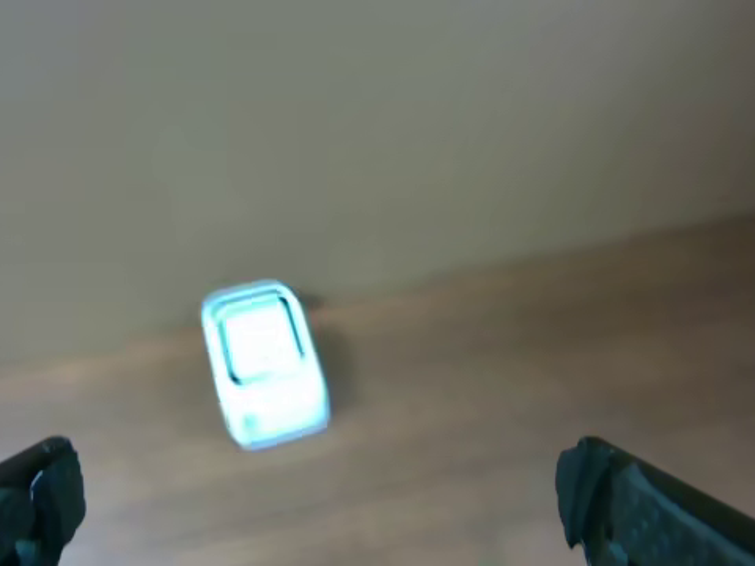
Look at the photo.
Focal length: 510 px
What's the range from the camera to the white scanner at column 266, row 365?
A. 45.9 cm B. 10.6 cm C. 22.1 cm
A
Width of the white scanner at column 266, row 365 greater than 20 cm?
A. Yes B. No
B
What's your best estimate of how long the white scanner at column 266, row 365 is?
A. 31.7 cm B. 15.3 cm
B
